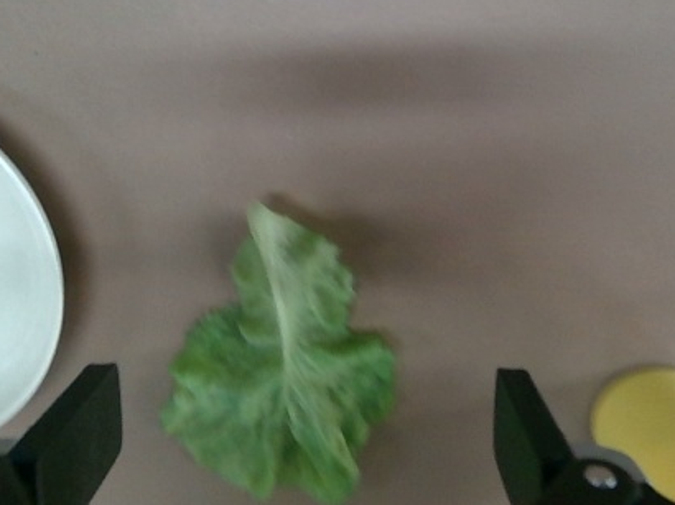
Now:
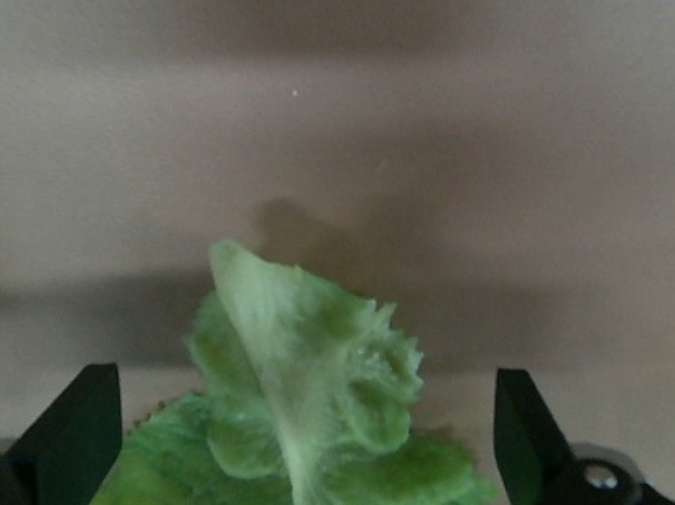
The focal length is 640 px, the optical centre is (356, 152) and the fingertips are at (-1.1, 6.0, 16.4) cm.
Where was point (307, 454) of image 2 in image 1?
[291, 327]
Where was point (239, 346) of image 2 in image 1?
[258, 265]
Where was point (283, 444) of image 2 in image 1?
[279, 319]
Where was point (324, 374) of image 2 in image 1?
[300, 278]
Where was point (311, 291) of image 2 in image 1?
[295, 231]
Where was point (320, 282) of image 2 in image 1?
[300, 227]
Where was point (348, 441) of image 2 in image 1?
[313, 323]
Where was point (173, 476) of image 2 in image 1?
[216, 353]
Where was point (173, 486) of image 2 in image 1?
[216, 358]
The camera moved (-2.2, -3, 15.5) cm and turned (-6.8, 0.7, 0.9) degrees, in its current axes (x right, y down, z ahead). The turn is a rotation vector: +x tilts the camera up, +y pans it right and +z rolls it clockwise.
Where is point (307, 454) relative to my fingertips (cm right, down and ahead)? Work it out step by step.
Match in image 1: (291, 327)
Lens distortion: small
With the camera's turn undone = (291, 327) rotated by (6.8, -0.7, -0.9) degrees = (287, 249)
Disparity in y = 249 - 454 = -205 px
Pixels from centre = 249 - 152 = 97 px
Depth = (focal length * move down - pixels from centre * move ahead) / disparity = (640 * (-3) - 97 * 15.5) / (-205) = (-1920 - 1503.5) / (-205) = -3423.5 / (-205) = 16.7 cm
Right of the camera = (x - centre x) * depth / focal length = (307 - 356) * 16.7 / 640 = -1.3 cm
Down from the camera = (y - centre y) * depth / focal length = (454 - 152) * 16.7 / 640 = 7.9 cm
From the fingertips = (right, down, depth) - fingertips = (-1.3, 7.9, 16.7) - (-1.1, 6.0, 16.4) = (-0.2, 1.9, 0.3) cm
Is that point where the fingertips would close? no
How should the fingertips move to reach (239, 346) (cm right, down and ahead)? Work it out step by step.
Match in image 1: (258, 265)
Lens distortion: small
With the camera's turn undone = (258, 265) rotated by (6.8, -0.7, -0.9) degrees = (253, 190)
Disparity in y = 190 - 346 = -156 px
Pixels from centre = 190 - 152 = 38 px
Depth = (focal length * move down - pixels from centre * move ahead) / disparity = (640 * (-3) - 38 * 15.5) / (-156) = (-1920 - 589) / (-156) = -2509 / (-156) = 16.1 cm
Right of the camera = (x - centre x) * depth / focal length = (239 - 356) * 16.1 / 640 = -2.9 cm
Down from the camera = (y - centre y) * depth / focal length = (346 - 152) * 16.1 / 640 = 4.9 cm
From the fingertips = (right, down, depth) - fingertips = (-2.9, 4.9, 16.1) - (-1.1, 6.0, 16.4) = (-1.8, -1.1, -0.3) cm
Is that point where the fingertips would close? maybe
